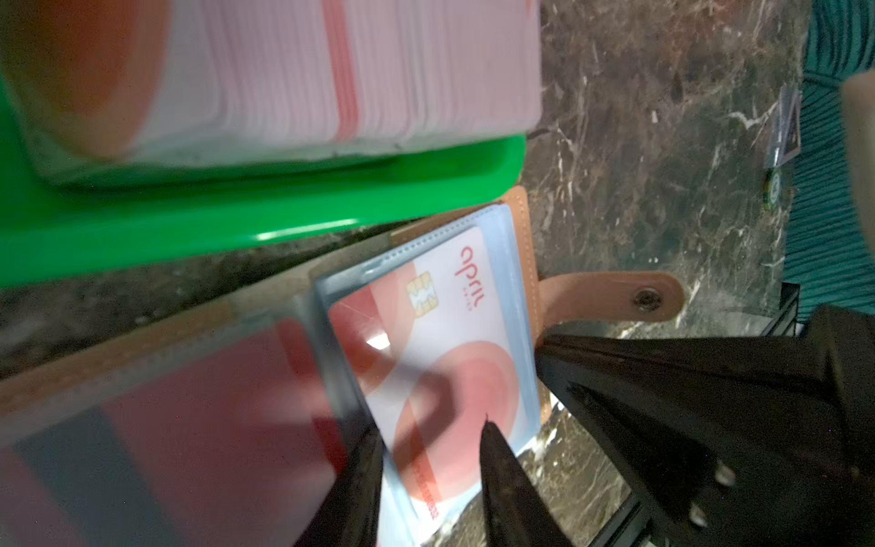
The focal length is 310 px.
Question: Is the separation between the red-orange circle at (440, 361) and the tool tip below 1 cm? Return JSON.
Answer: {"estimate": false}

